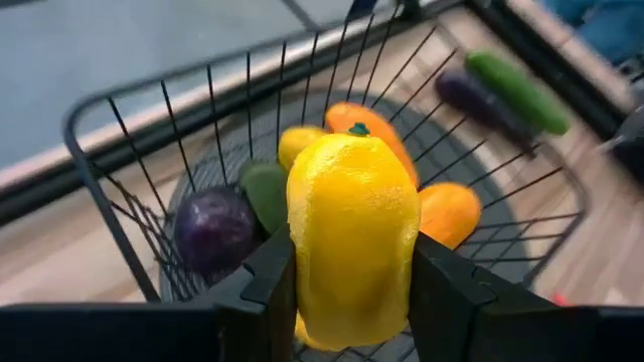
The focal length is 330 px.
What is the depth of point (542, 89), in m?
0.502
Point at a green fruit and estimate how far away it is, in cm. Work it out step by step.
Pixel: (533, 105)
Edges: (470, 52), (565, 131)
Span in pixels = √((565 - 470)² + (131 - 52)²) = 124 px
Actual span ≈ 16.6 cm
Distance = focal length × actual span / span in pixels = 330 × 16.6 / 124 = 44.2 cm
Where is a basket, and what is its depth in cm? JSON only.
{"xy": [249, 114], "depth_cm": 30.7}
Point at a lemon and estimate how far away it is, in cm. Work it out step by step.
Pixel: (352, 195)
Edges: (294, 243), (417, 229)
Span in pixels = √((417 - 294)² + (243 - 229)²) = 124 px
Actual span ≈ 3.3 cm
Distance = focal length × actual span / span in pixels = 330 × 3.3 / 124 = 8.8 cm
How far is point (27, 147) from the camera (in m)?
1.077
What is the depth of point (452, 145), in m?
0.395
